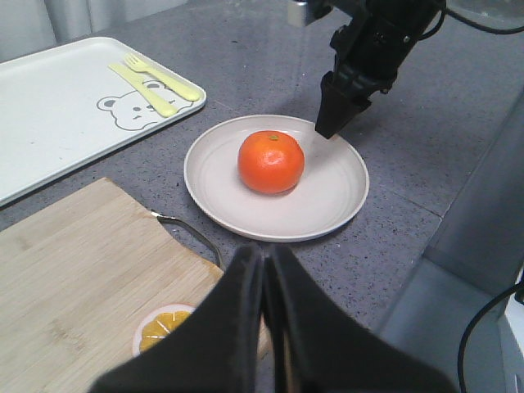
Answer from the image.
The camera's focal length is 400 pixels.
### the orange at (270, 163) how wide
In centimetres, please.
7.0 centimetres

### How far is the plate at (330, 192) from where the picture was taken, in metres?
0.445 metres

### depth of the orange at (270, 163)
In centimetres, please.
40.3 centimetres

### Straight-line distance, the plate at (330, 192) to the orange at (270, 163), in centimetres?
8.5 centimetres

